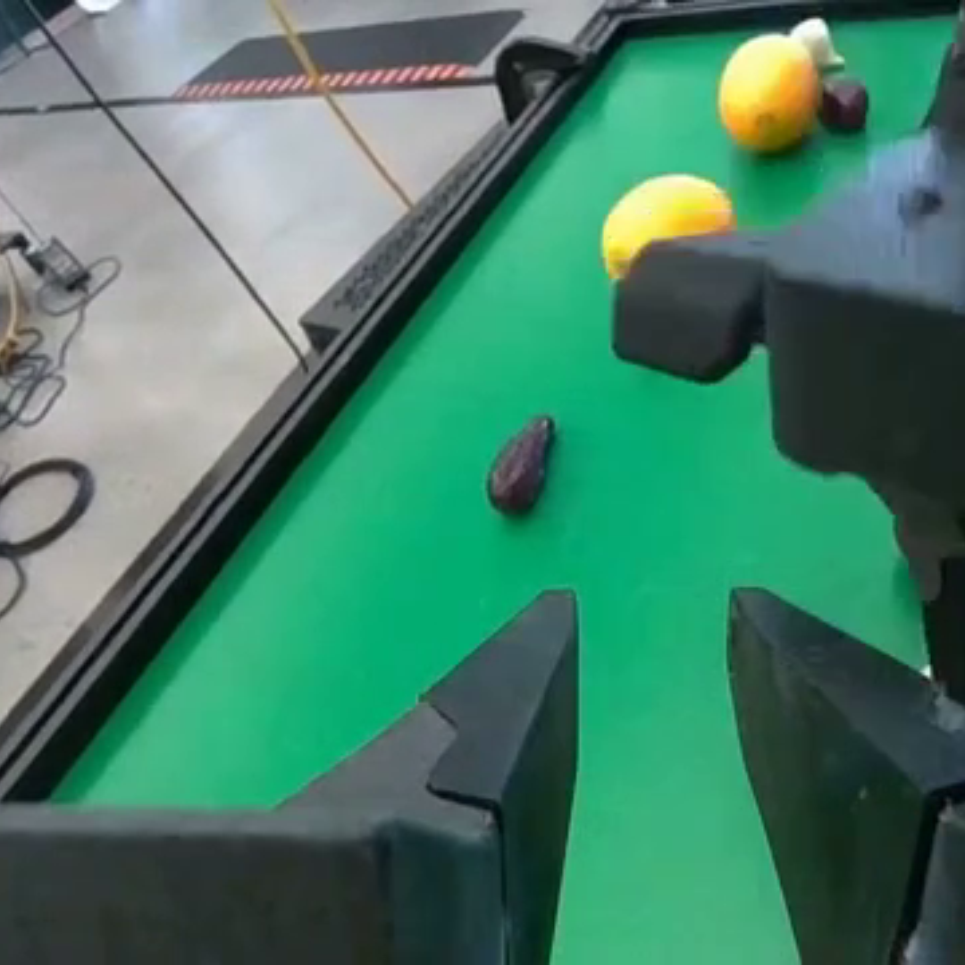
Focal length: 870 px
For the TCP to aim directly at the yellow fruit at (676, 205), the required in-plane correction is 4.1 cm right and 4.2 cm up.
